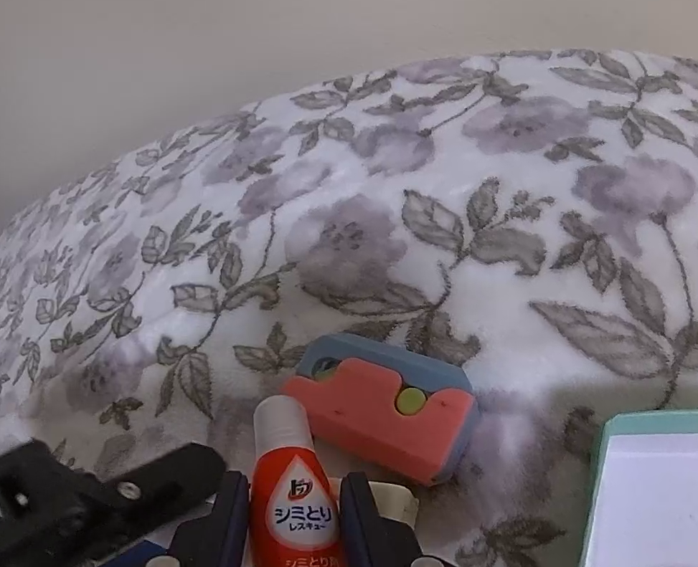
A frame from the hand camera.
need distance the floral blanket near (496, 237) to the small red bottle near (297, 531)
Answer in m.
=> 0.151 m
need distance point (140, 163) to point (458, 404)
Answer in m.
=> 0.435 m
need distance point (195, 6) to point (311, 330)
Answer in m.
=> 0.334 m
need distance point (70, 474) to point (234, 233)
Answer in m.
=> 0.212 m
Between the small red bottle near (297, 531) and the floral blanket near (496, 237), which is further from where the shot was taken?
=> The floral blanket
Compute the depth of point (234, 233) in camera coordinates. Answer in m.
=> 0.270 m
Please tell me the depth of point (614, 86) as seen from the camera. Answer in m.
=> 0.233 m
